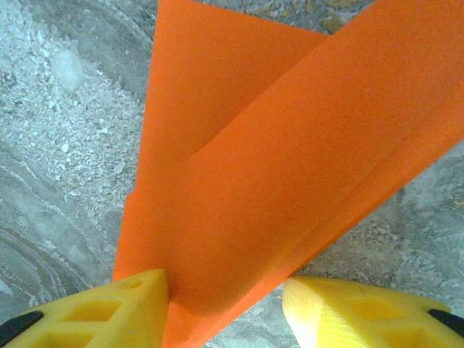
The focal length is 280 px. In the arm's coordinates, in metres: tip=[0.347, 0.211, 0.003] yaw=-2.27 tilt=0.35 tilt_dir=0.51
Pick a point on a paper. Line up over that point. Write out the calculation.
Paper: pixel (254, 188)
Going straight down, the gripper lands at: (236, 281)
Error right in the image: about 0.007 m
Error up in the image: about 0.035 m
Image right, in the arm's axes = (cos(yaw), sin(yaw)) = (cos(-2.27), sin(-2.27)) = (-0.644, -0.765)
Image up, in the arm's axes = (-sin(yaw), cos(yaw)) = (0.765, -0.644)
Move = error right * image right + error up * image up = 0.007 * (-0.644, -0.765) + 0.035 * (0.765, -0.644) = (0.022, -0.028) m
New position = tip + move = (0.347, 0.211) + (0.022, -0.028) = (0.369, 0.183) m
Length of the move = sqrt(0.022^2 + (-0.028)^2) = 0.036 m
Already lined up (within 0.02 m)? 0.036 >= 0.02, so no
